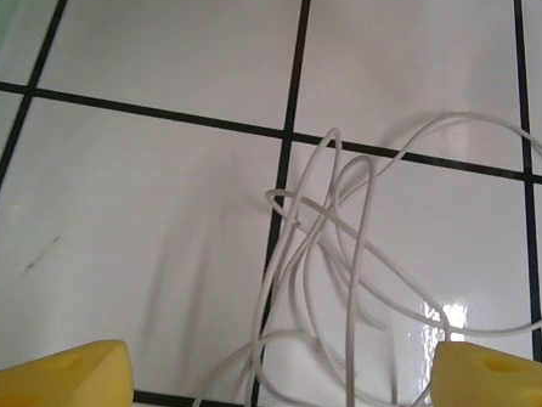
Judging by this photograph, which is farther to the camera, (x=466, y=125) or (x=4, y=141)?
(x=466, y=125)

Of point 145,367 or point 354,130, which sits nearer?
point 145,367

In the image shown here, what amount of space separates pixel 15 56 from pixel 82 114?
3.7 cm

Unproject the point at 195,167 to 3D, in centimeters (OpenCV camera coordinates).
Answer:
(-2.8, -1.4, 18.0)

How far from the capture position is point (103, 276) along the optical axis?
16.4 cm

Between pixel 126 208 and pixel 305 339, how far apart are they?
0.078 m

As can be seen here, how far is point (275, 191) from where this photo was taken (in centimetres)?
18.0

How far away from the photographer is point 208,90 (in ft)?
0.624

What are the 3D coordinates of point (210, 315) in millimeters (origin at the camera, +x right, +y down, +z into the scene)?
(-20, 38, 164)

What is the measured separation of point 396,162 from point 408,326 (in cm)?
6.3

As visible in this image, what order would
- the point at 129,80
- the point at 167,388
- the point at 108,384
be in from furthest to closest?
the point at 129,80, the point at 167,388, the point at 108,384

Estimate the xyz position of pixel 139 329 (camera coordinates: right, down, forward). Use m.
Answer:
(-0.044, 0.042, 0.160)

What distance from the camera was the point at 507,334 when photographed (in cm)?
17.3

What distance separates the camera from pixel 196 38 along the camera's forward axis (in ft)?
0.646

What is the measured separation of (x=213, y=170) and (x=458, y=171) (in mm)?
98

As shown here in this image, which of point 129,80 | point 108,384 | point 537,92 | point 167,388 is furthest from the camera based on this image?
point 537,92

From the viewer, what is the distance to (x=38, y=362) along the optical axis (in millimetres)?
82

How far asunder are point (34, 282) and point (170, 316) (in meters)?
0.047

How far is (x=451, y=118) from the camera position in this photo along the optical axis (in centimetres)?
19.9

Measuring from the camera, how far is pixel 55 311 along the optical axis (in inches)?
6.26

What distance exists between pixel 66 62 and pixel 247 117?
74 mm

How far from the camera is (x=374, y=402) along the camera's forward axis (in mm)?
162

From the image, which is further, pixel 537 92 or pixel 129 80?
pixel 537 92
